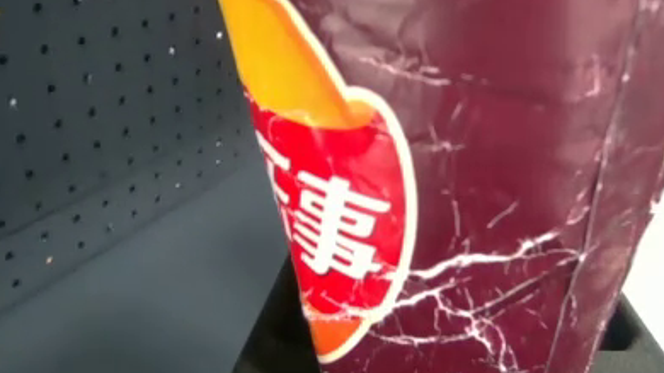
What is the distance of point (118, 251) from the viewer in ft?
1.518

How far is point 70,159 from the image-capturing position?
0.401 metres

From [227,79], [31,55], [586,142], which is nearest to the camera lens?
[586,142]

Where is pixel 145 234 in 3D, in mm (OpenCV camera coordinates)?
(-150, 40, 483)

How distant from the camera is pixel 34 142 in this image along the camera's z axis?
0.374 meters

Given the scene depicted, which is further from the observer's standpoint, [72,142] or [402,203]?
[72,142]

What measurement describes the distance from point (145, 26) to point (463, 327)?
1.352 feet

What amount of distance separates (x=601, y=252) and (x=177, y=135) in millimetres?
471

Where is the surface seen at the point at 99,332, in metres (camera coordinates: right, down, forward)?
(-0.154, 0.099, 0.394)

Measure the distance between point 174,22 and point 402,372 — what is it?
42.7 centimetres

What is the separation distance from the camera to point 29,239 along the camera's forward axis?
0.395 metres

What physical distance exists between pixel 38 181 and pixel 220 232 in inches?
6.16

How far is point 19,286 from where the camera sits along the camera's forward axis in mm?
401

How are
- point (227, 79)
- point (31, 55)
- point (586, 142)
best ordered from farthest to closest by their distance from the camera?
point (227, 79), point (31, 55), point (586, 142)

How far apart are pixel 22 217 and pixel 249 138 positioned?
24.3 centimetres

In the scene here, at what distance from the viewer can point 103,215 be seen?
17.41 inches

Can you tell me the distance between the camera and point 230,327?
1.354ft

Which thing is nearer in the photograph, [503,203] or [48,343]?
[503,203]

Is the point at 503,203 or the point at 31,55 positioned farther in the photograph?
the point at 31,55

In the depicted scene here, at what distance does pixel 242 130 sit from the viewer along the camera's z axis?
57.5 cm

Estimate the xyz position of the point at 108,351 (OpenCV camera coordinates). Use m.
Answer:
(-0.143, 0.108, 0.381)

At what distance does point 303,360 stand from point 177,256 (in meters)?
0.403

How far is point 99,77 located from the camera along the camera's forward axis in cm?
40.0
